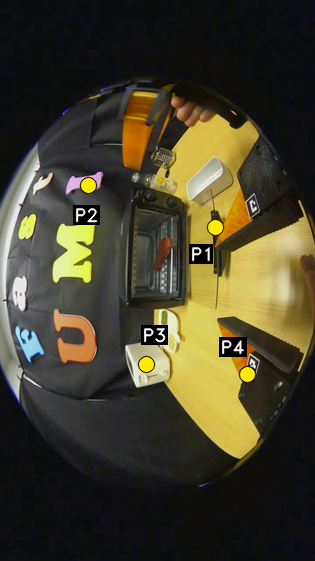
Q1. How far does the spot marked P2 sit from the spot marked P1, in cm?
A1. 78.4 centimetres.

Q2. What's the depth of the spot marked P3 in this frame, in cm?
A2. 44.1 centimetres.

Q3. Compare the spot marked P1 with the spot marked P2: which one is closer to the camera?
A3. The spot marked P1.

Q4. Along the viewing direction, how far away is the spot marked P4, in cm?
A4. 6.0 centimetres.

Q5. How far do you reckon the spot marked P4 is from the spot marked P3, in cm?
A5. 46.2 centimetres.

